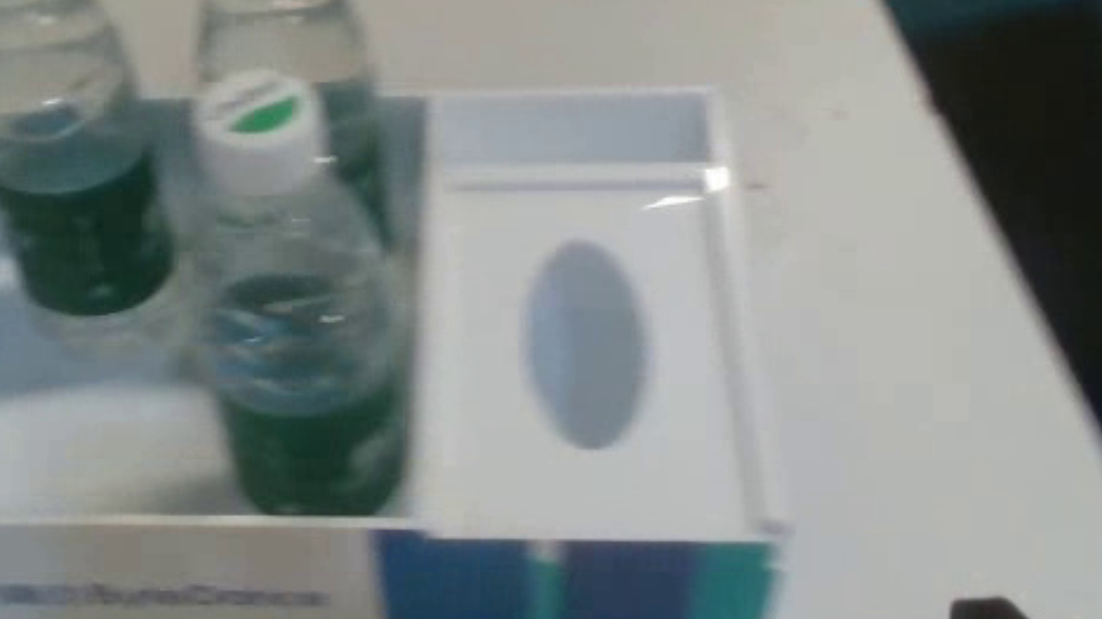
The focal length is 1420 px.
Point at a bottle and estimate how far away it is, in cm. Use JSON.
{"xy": [297, 278], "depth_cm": 39.2}
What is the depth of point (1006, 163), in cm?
123.2
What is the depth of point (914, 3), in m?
1.142
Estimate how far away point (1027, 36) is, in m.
1.166
